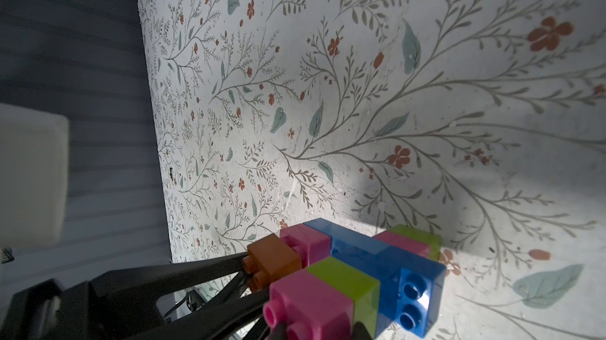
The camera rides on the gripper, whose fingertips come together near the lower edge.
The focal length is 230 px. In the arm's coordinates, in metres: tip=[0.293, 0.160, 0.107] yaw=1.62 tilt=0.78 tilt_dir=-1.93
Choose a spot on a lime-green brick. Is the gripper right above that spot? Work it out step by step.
Lime-green brick: pixel (419, 235)
Where the gripper would land: (324, 334)
Error right in the picture ≈ 0.002 m
Error up in the picture ≈ 0.018 m
Picture right, in the arm's axes = (cos(yaw), sin(yaw)) = (cos(1.62), sin(1.62)) = (-0.049, 0.999)
Picture up, in the arm's axes = (-sin(yaw), cos(yaw)) = (-0.999, -0.049)
Move = error right × picture right + error up × picture up = 0.002 × (-0.049, 0.999) + 0.018 × (-0.999, -0.049) = (-0.018, 0.001) m
New position = tip + move = (0.293, 0.160) + (-0.018, 0.001) = (0.275, 0.161) m
Distance to move = √((-0.018)² + 0.001²) = 0.018 m
Lined up (within 0.02 m)? 0.018 < 0.02, so yes
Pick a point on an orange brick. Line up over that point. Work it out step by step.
Orange brick: pixel (271, 261)
Where the gripper would land: (324, 334)
Error right in the picture ≈ -0.048 m
Error up in the picture ≈ 0.012 m
Picture right, in the arm's axes = (cos(yaw), sin(yaw)) = (cos(1.62), sin(1.62)) = (-0.049, 0.999)
Picture up, in the arm's axes = (-sin(yaw), cos(yaw)) = (-0.999, -0.049)
Move = error right × picture right + error up × picture up = -0.048 × (-0.049, 0.999) + 0.012 × (-0.999, -0.049) = (-0.010, -0.049) m
New position = tip + move = (0.293, 0.160) + (-0.010, -0.049) = (0.283, 0.111) m
Distance to move = √((-0.010)² + (-0.049)²) = 0.050 m
Already lined up (within 0.02 m)? 0.050 ≥ 0.02, so no
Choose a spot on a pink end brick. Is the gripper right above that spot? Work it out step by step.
Pink end brick: pixel (315, 311)
Where the gripper would land: (324, 334)
Error right in the picture ≈ 0.002 m
Error up in the picture ≈ 0.015 m
Picture right, in the arm's axes = (cos(yaw), sin(yaw)) = (cos(1.62), sin(1.62)) = (-0.049, 0.999)
Picture up, in the arm's axes = (-sin(yaw), cos(yaw)) = (-0.999, -0.049)
Move = error right × picture right + error up × picture up = 0.002 × (-0.049, 0.999) + 0.015 × (-0.999, -0.049) = (-0.015, 0.001) m
New position = tip + move = (0.293, 0.160) + (-0.015, 0.001) = (0.278, 0.161) m
Distance to move = √((-0.015)² + 0.001²) = 0.015 m
Lined up (within 0.02 m)? 0.015 < 0.02, so yes
